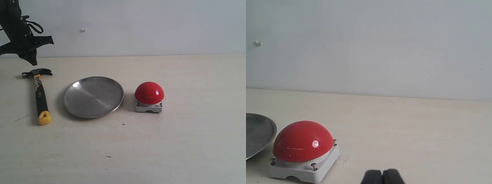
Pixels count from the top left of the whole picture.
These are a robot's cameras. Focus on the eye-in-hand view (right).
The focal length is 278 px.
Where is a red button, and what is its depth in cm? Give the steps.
Location: (303, 141)
Endpoints: (273, 146), (339, 156)
Apparent size = sqrt((339 - 273)**2 + (156 - 146)**2) = 67 px
Real size ~ 10.2 cm
Depth = focal length * real size / apparent size = 278 * 10.2 / 67 = 42.3 cm
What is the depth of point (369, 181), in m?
0.104
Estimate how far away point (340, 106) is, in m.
0.656
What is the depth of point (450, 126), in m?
0.566
